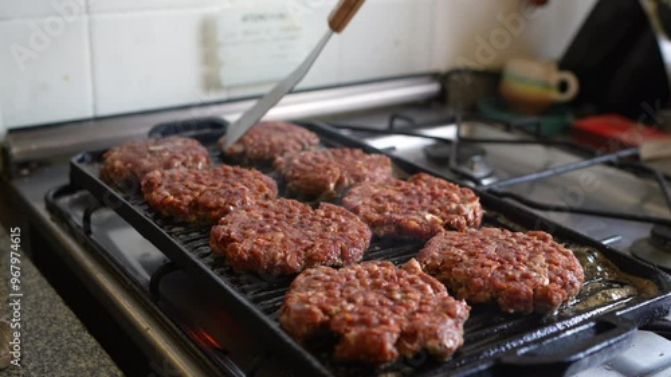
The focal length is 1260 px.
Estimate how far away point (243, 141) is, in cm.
103.2
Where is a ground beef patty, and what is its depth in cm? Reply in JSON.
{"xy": [375, 311], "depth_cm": 73.0}
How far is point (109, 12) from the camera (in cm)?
107.3
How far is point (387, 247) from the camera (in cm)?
87.1
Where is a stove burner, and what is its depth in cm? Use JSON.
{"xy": [463, 158], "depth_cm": 115.2}
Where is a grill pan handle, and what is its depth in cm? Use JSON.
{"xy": [571, 349], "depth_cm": 70.8}
